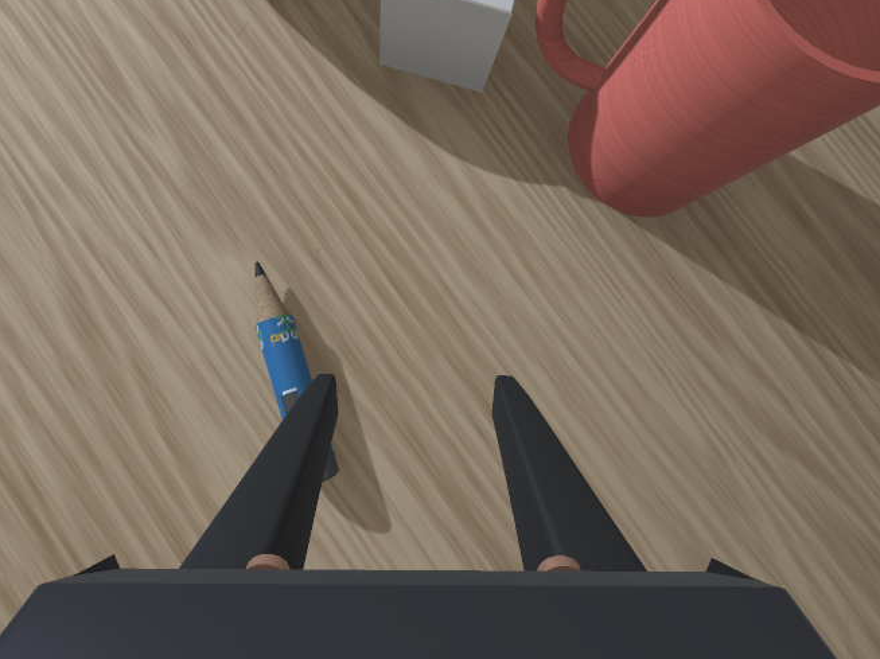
Operator: How should I move — left/right, up/down — so the gripper aims at the cube?
Robot: Correction is 1.2 cm to the right and 9.8 cm up.
Operator: how much do we shift the wrist sideways to center the fingers on the marker
Robot: 5.0 cm to the left or so.
Operator: How far am I from the mug, measured at the fingertips?
Robot: Roughly 12.3 cm.
Operator: What lateral and vertical jog brings the TCP onto the line toward pixel x=842, y=612?
Robot: Roughly 17.9 cm to the right and 12.8 cm down.
Operator: What lateral offset do the fingertips have to make up to be aligned with pixel x=273, y=398?
Robot: I'd say 5.7 cm to the left.
Operator: Which vertical way does the arm shift, in its camera's picture, to aim straight at pixel x=273, y=398?
Robot: That's a move down.
